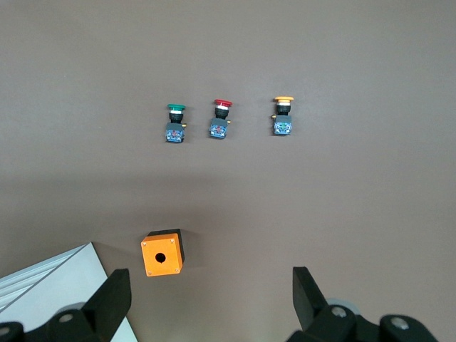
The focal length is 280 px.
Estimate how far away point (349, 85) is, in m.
0.584
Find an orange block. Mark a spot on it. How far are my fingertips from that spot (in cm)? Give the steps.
Where the fingertips would meet: at (211, 272), depth ≈ 16.4 cm
Orange block: at (164, 256), depth ≈ 59.0 cm
Ahead = object depth − fingertip depth = 59.0 − 16.4 = 42.6 cm
Right of the fingertips ≈ -13.0 cm
Down from the fingertips ≈ 12.2 cm
Straight-line distance = √(ahead² + right² + down²) = √(42.6² + (-13.0)² + 12.2²) = 46.2 cm
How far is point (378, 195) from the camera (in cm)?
61.5
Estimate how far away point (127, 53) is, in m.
0.582
